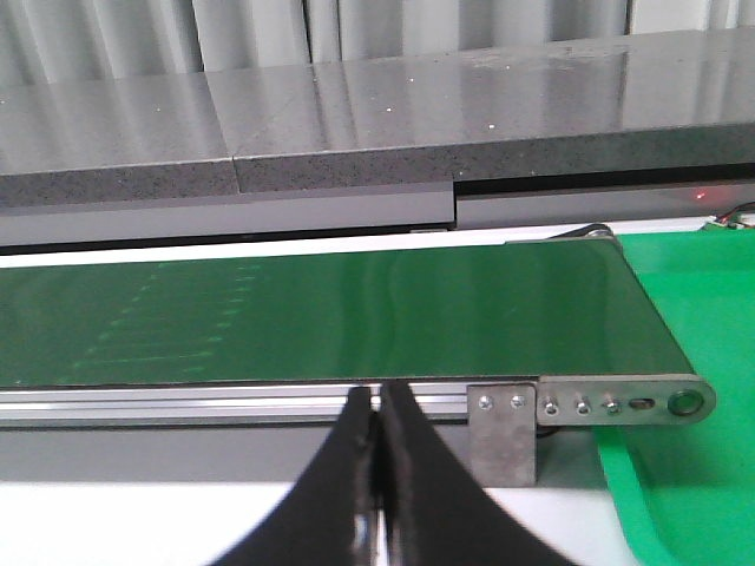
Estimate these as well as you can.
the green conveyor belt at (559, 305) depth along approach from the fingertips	0.213 m
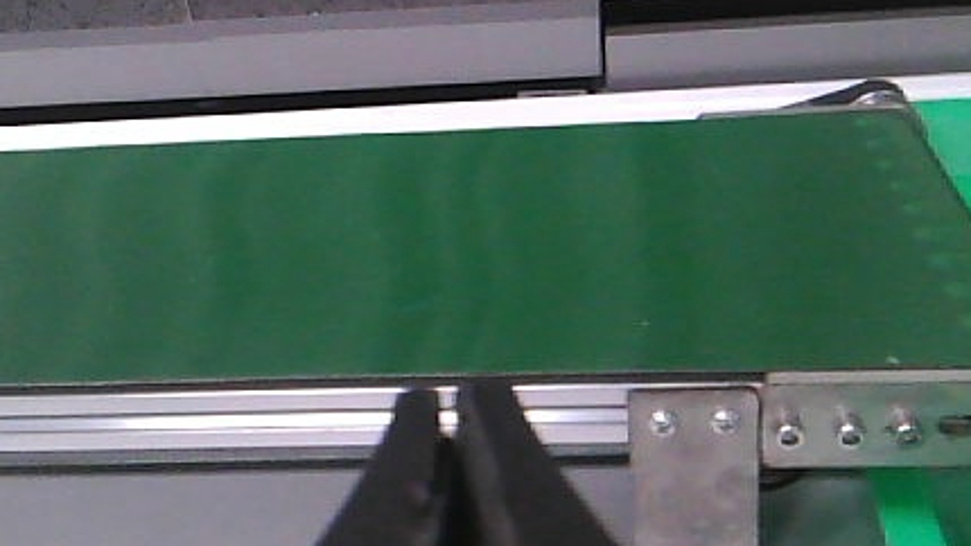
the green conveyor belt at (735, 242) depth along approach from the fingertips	0.214 m
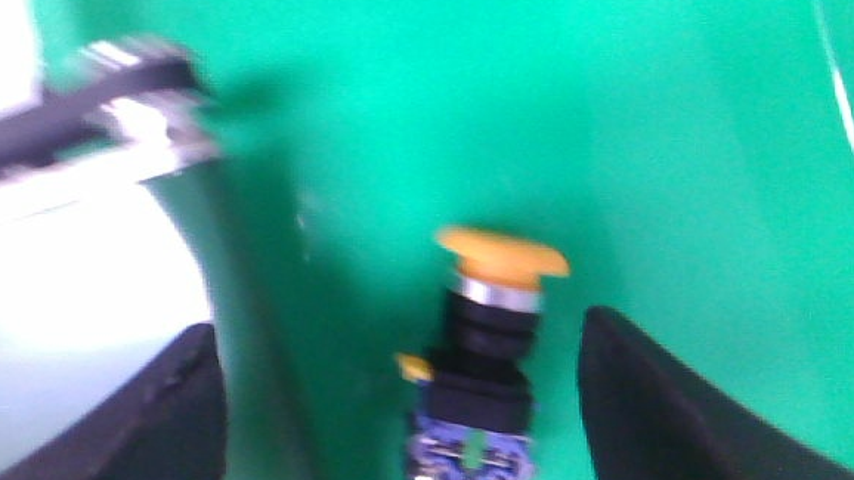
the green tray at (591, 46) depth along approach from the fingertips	0.147 m
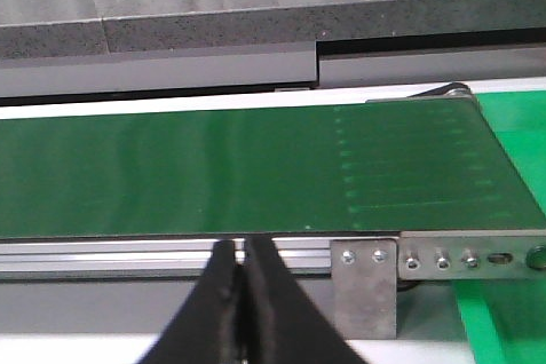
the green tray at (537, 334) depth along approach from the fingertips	0.143 m
